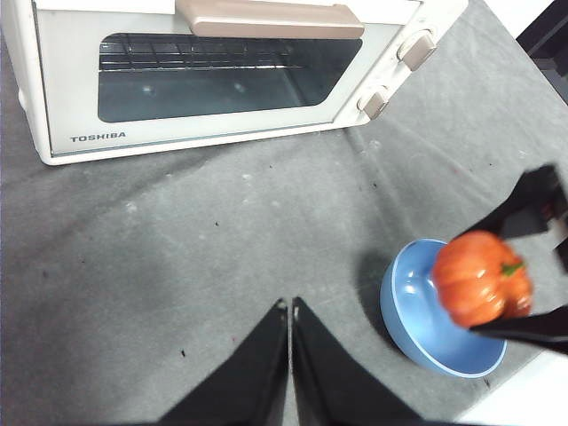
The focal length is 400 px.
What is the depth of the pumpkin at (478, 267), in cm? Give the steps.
Actual size ≈ 7.0 cm
Edges: (471, 232), (489, 320)
Size in pixels = √((489 − 471)² + (320 − 232)²) = 90 px
Distance from the camera = focal length × actual size ÷ size in pixels = 400 × 7.0 ÷ 90 = 31.1 cm
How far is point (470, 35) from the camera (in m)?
0.847
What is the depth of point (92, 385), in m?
0.291
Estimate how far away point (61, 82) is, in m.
0.265
